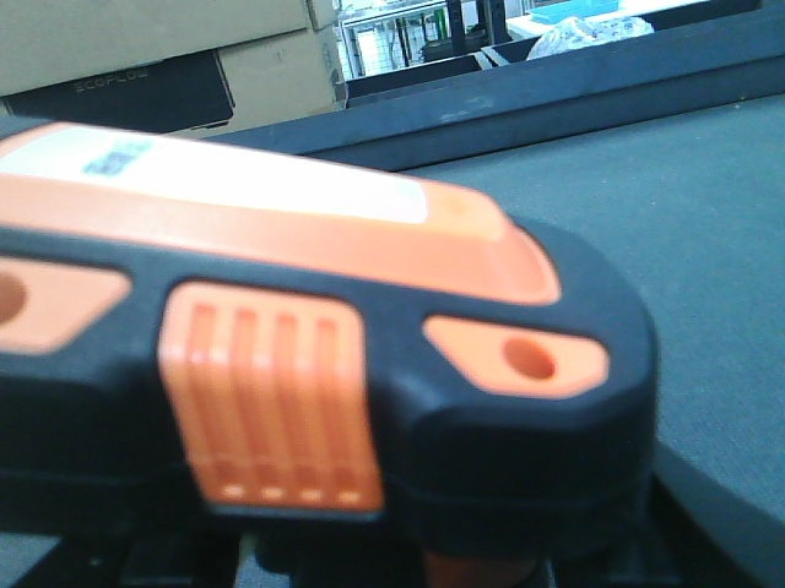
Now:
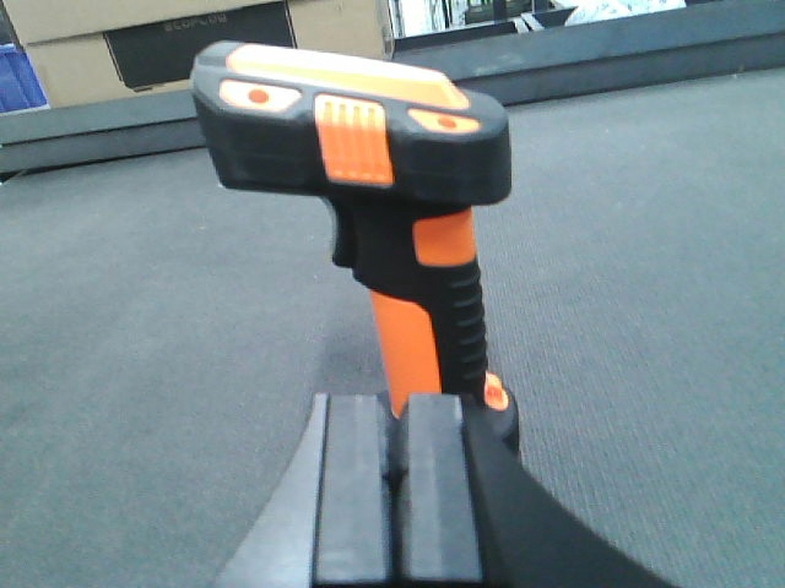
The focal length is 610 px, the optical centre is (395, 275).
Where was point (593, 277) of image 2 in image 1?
hidden
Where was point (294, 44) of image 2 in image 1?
[228, 100]
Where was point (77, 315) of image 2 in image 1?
out of view
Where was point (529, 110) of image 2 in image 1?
[507, 160]
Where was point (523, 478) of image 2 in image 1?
on the gripper
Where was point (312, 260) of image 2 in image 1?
hidden
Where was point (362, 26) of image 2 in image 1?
[307, 74]
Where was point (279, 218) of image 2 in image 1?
hidden
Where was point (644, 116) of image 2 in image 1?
[645, 162]
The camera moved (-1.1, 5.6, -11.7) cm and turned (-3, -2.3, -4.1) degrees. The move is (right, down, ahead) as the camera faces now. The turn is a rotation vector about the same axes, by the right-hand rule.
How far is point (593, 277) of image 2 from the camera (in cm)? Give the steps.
In image 1: hidden, so can't triangulate
Estimated depth ≈ 39.4 cm
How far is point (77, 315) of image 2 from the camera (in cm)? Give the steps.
In image 1: out of view, so can't triangulate
Estimated depth ≈ 46.0 cm
